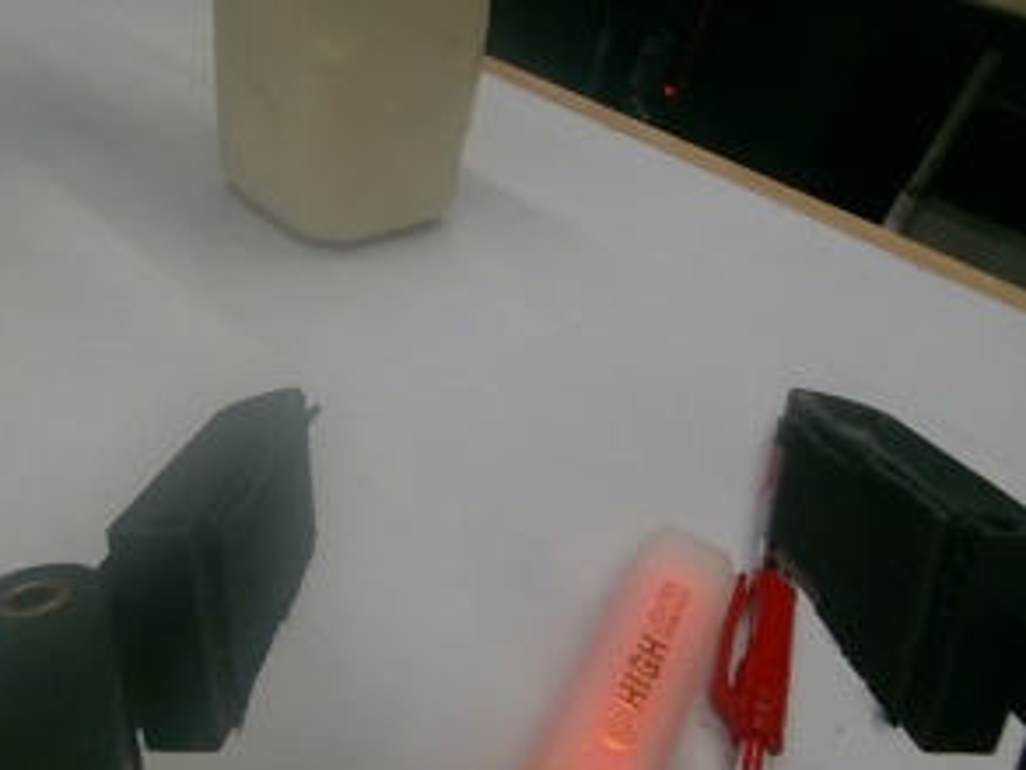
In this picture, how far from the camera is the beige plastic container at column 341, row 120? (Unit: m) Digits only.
0.262

